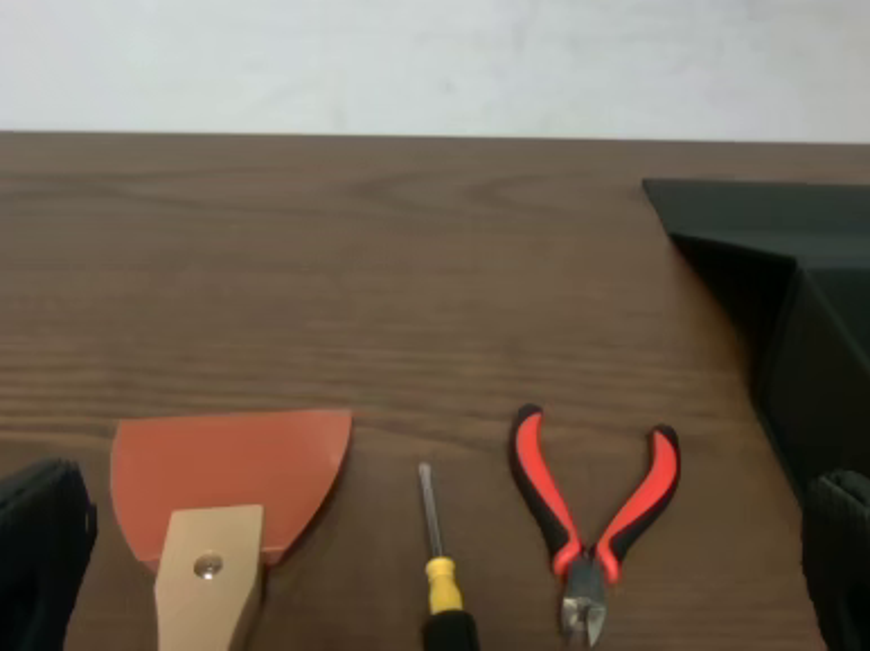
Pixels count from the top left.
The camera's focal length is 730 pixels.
For the fingertips to be even with the wooden handle near 208,573, the arm must advance 4.2 inches.
The lateral shift required before the jaws line up with the wooden handle near 208,573 is 3.3 inches to the left.
